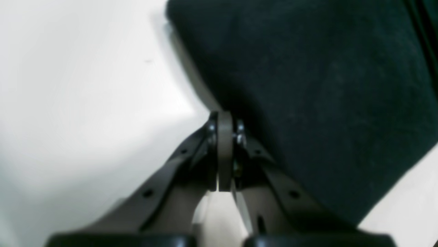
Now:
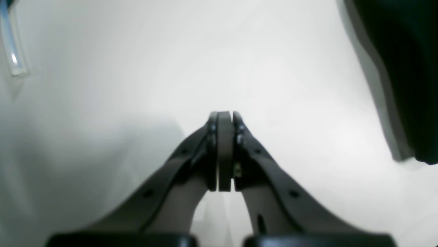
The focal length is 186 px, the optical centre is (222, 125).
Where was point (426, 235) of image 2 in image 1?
out of view
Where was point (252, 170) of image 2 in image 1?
on the gripper
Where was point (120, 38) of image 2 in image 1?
out of view
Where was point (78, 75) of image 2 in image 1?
out of view
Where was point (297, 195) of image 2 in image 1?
on the gripper
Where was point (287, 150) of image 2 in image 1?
out of view
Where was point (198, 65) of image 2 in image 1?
out of view
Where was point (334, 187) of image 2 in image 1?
out of view
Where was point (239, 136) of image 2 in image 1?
on the gripper
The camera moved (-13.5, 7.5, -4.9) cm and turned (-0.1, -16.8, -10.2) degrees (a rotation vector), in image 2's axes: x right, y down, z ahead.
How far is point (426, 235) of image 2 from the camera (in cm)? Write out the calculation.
Same point in image 1: out of view, so can't triangulate
Depth ~ 15.5 cm
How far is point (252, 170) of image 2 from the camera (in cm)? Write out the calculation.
Same point in image 1: it moves with the camera, so can't triangulate
Depth ~ 8.2 cm
